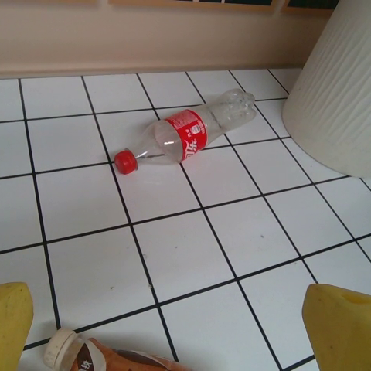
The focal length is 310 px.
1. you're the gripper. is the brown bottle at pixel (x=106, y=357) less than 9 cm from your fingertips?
no
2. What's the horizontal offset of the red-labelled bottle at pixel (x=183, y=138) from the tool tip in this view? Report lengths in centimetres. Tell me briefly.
2.4 cm to the right or so.
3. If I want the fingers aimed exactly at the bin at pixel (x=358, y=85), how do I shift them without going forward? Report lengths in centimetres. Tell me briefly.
25.9 cm to the right and 1.4 cm up, roughly.
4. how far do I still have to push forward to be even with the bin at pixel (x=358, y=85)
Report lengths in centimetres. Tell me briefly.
Estimated 35.9 cm.
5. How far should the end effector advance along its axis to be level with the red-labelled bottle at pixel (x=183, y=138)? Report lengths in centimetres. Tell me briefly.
Looks like 32.6 cm.
